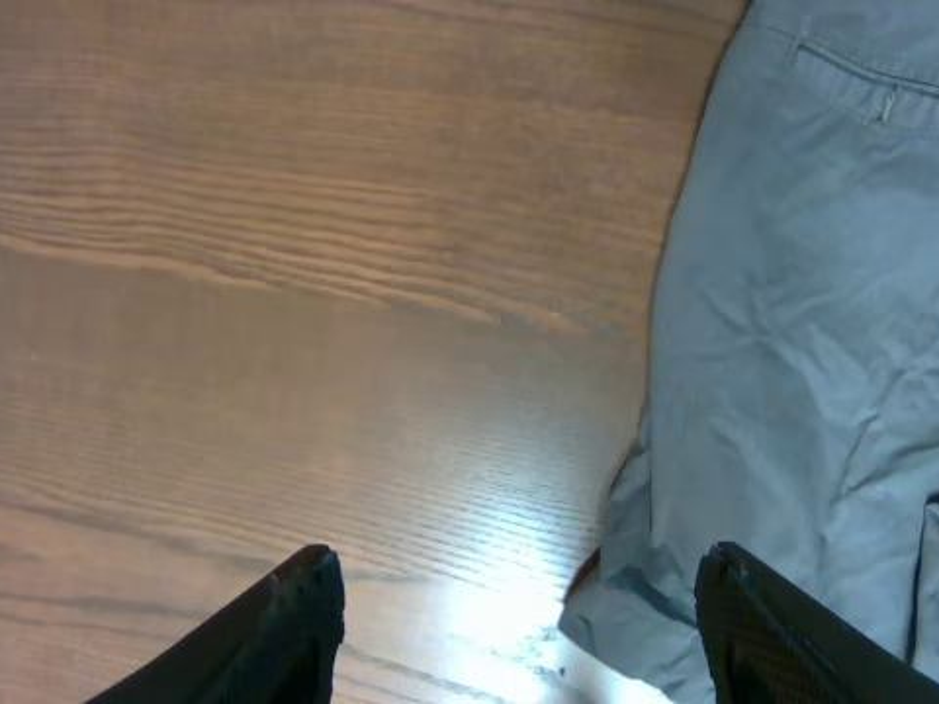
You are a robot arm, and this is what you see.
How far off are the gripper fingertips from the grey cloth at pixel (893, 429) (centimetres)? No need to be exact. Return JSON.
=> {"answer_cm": 38}
